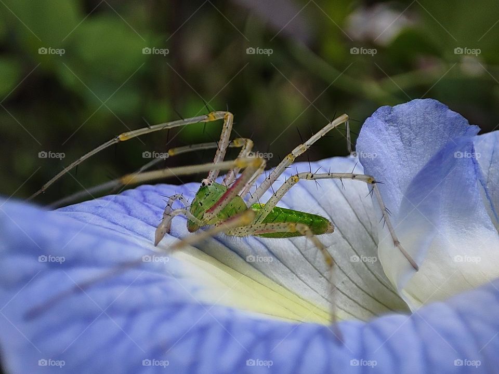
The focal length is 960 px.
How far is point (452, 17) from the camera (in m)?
0.11
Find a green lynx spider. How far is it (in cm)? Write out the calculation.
Pixel: (235, 189)
Opposite edges: (71, 163), (389, 217)
Span in pixels = √((389 - 71)² + (217 - 163)²) = 323 px
Actual span ≈ 2.6 cm
Depth = focal length × actual span / span in pixels = 960 × 2.6 / 323 = 7.7 cm
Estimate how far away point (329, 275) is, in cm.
7.1
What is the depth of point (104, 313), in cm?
5.9
